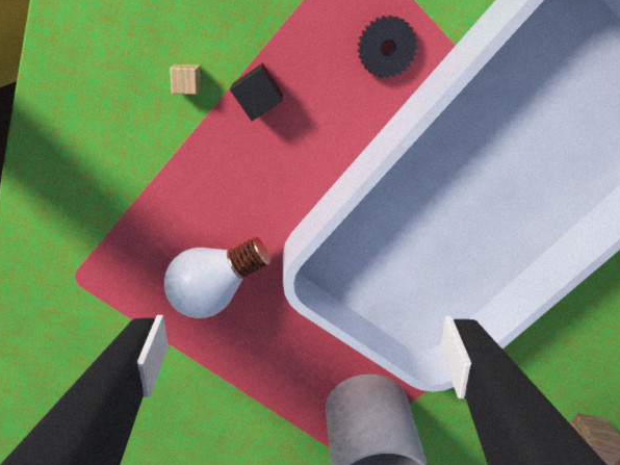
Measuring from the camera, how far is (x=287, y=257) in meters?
0.408

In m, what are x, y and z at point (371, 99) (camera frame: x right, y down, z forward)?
(0.047, -0.101, 0.388)

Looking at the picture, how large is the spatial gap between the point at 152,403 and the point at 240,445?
0.345 ft

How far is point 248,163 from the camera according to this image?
1.331 ft

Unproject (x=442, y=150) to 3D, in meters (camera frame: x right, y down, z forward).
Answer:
(0.104, -0.065, 0.405)

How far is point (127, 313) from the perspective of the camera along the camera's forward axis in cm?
46.2

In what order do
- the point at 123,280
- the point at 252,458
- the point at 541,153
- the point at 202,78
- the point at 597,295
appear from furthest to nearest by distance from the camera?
1. the point at 252,458
2. the point at 597,295
3. the point at 123,280
4. the point at 541,153
5. the point at 202,78

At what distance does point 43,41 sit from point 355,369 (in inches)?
15.12

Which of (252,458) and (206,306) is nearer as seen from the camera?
(206,306)

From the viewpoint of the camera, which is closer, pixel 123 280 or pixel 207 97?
pixel 207 97

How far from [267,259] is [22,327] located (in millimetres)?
244

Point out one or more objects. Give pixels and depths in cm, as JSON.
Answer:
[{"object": "cube", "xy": [185, 79], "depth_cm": 35.8}, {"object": "bulb", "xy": [211, 277], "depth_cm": 39.3}, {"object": "gear", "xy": [399, 51], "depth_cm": 36.5}, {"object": "mug", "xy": [372, 429], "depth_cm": 44.5}, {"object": "tray", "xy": [482, 184], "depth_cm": 42.0}, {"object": "block", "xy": [257, 92], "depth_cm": 35.5}]

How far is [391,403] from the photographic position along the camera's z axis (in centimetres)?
47.6

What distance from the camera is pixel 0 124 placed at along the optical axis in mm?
718

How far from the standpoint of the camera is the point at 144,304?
458 mm

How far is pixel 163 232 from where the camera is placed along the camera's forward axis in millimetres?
428

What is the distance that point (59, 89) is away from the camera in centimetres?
37.5

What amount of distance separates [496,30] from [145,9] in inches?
9.32
